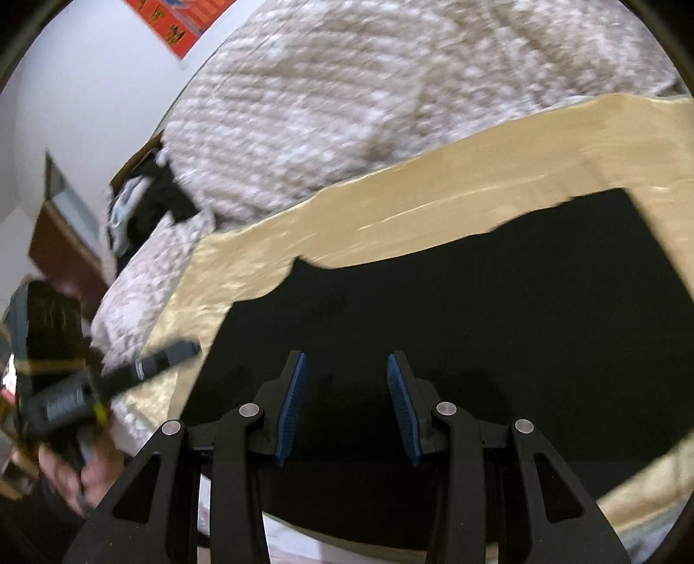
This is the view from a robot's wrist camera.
the surface at (424, 68) observed depth (mm) = 295
more distant: the surface at (148, 228) or the gold sheet @ (390, 213) = surface at (148, 228)
extra camera distance the surface at (148, 430) compared to the surface at (423, 234) (mm) = 45
closest between the surface at (203, 88) and the surface at (434, 87) = surface at (434, 87)
